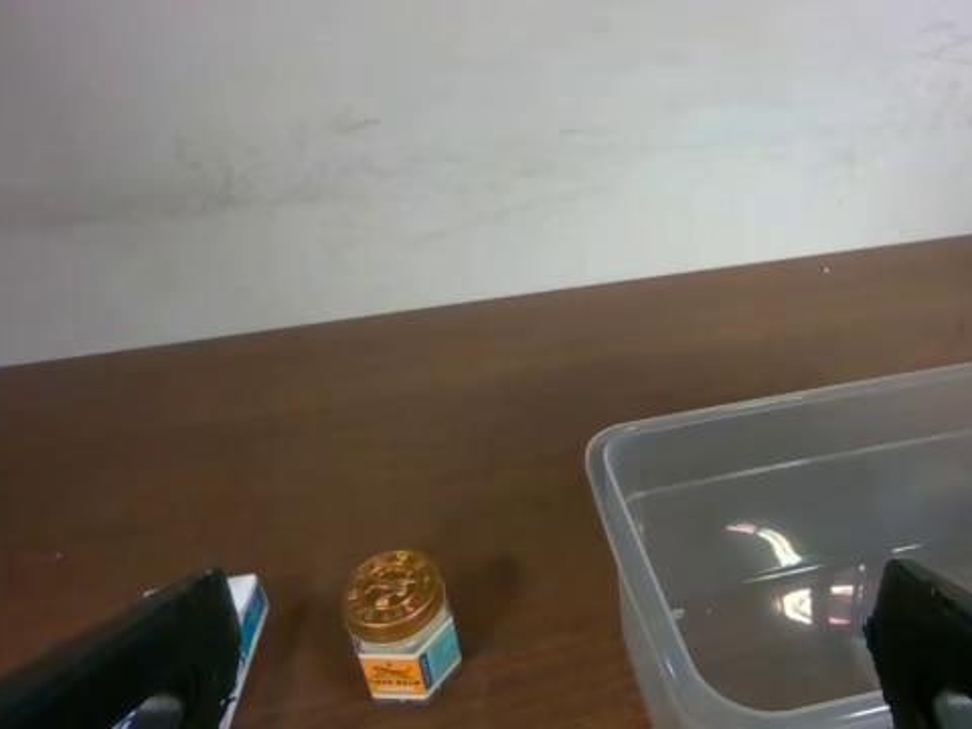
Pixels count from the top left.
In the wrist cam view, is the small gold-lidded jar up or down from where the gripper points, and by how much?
down: 12.4 cm
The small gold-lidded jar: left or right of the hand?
left
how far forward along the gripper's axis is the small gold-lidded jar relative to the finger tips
11.1 cm
